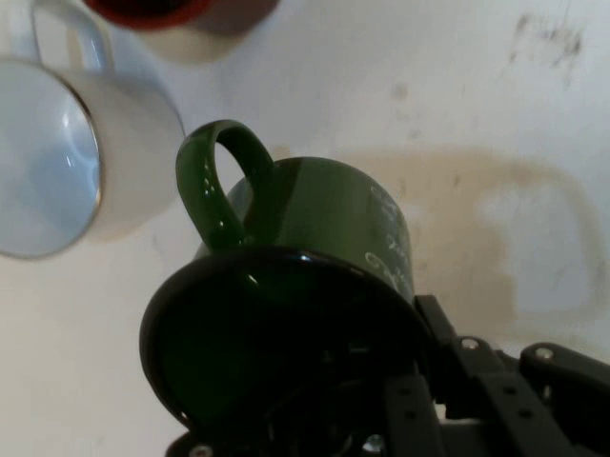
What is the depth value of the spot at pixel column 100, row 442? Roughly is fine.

45 centimeters

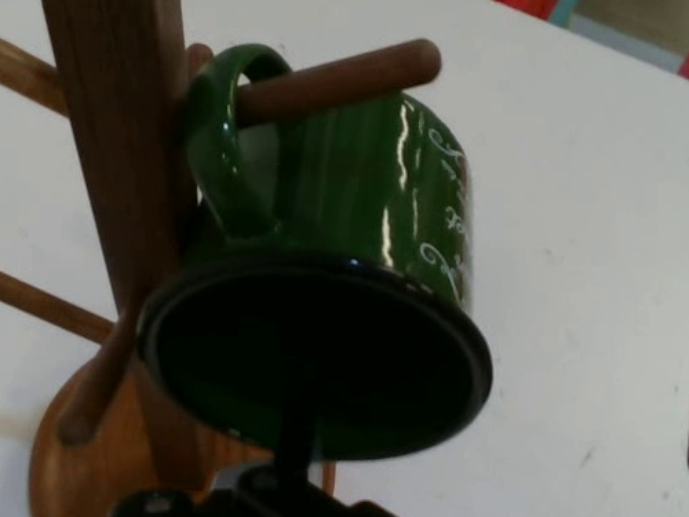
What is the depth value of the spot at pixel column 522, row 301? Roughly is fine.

51 centimeters

